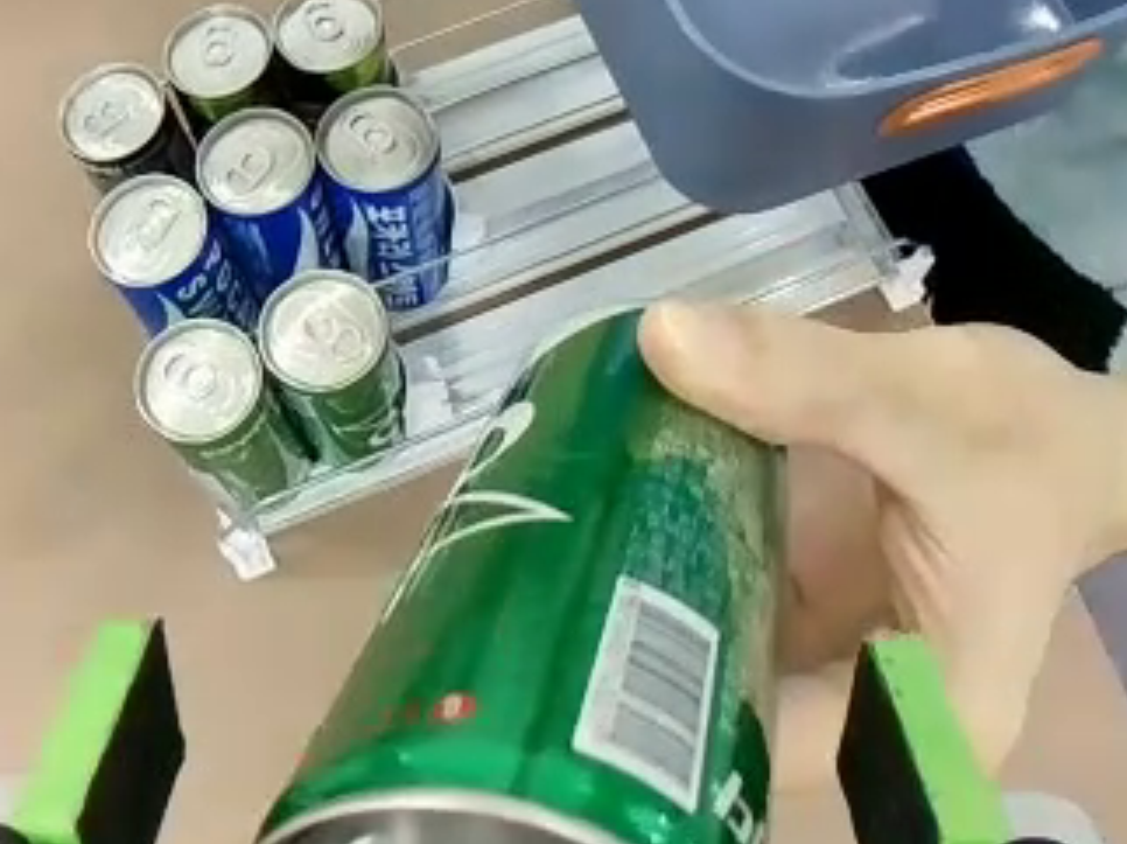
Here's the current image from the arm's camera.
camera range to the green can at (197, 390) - 0.49 metres
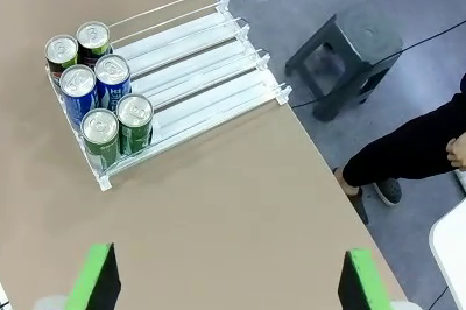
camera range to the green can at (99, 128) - 0.55 metres
